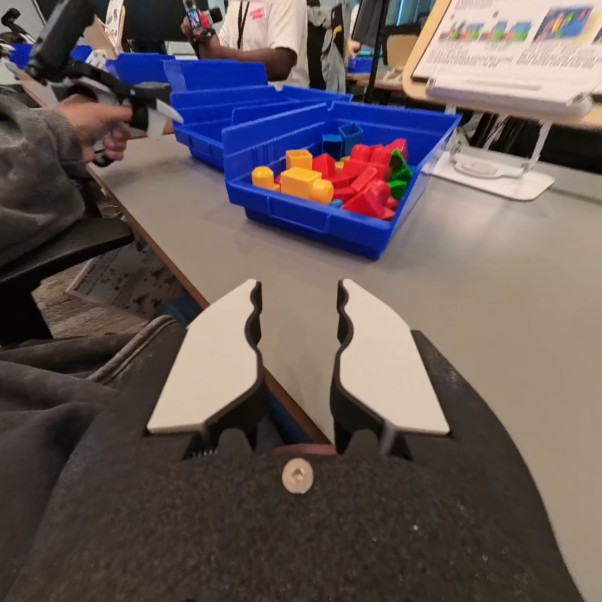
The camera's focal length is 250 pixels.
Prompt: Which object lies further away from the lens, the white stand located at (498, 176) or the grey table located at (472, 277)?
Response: The white stand is the more distant one.

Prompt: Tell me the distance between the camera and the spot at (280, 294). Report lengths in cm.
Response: I'd say 24 cm.

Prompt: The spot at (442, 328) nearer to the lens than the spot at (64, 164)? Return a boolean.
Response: True

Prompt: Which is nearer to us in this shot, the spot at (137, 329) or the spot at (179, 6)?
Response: The spot at (137, 329) is closest.

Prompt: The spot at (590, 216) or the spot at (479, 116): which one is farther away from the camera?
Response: That would be the spot at (479, 116).

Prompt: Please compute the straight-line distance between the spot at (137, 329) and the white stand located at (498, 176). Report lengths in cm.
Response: That's roughly 129 cm.

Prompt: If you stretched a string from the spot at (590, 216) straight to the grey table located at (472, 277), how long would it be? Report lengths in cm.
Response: I get 29 cm.

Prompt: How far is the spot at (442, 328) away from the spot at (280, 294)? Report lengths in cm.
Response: They're about 15 cm apart.

